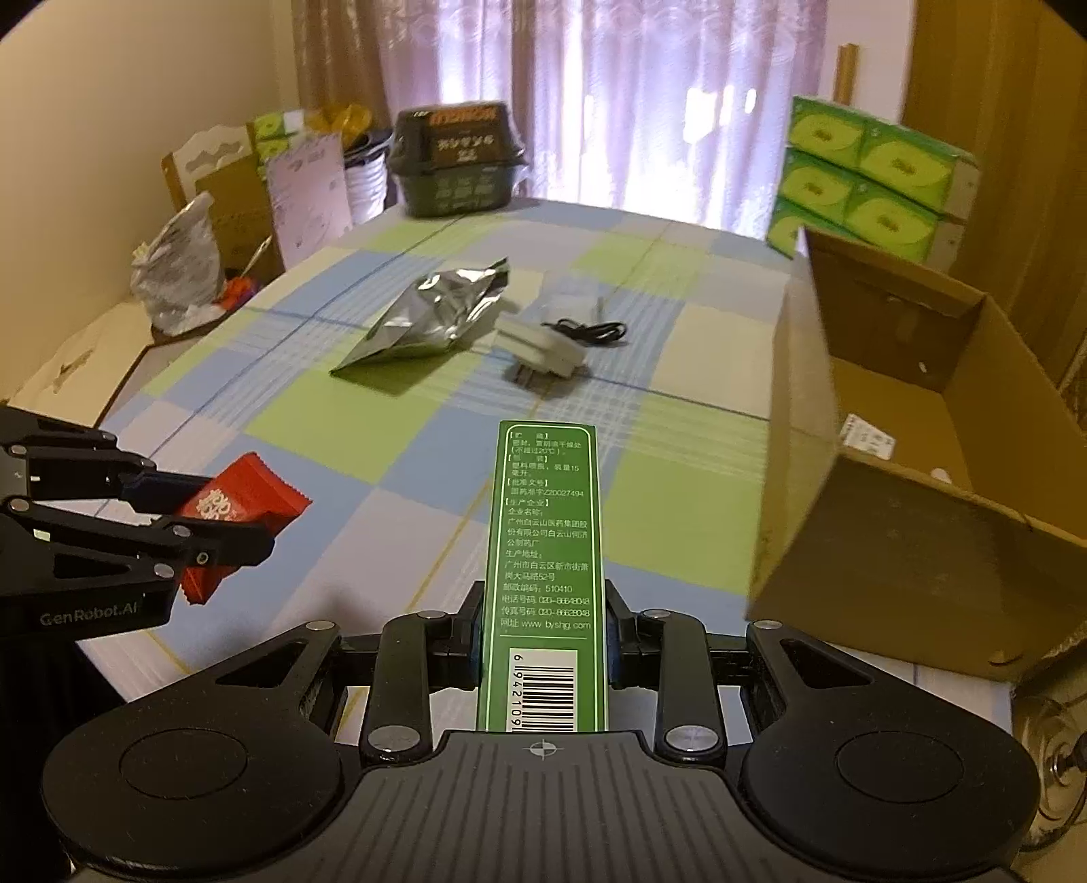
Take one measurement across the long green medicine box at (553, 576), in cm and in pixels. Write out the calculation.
Real size ~ 2.6 cm
Edge pixels: (486, 575), (603, 577)
Apparent size = sqrt((603 - 486)**2 + (577 - 575)**2) = 117 px
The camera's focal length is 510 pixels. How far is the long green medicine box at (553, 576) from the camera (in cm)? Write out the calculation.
Distance = focal length * real size / apparent size = 510 * 2.6 / 117 = 11.3 cm
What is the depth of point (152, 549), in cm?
12.6
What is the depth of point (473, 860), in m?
0.038
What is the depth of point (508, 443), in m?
0.134
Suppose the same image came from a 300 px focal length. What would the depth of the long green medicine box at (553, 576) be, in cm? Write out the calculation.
Distance = focal length * real size / apparent size = 300 * 2.6 / 117 = 6.7 cm
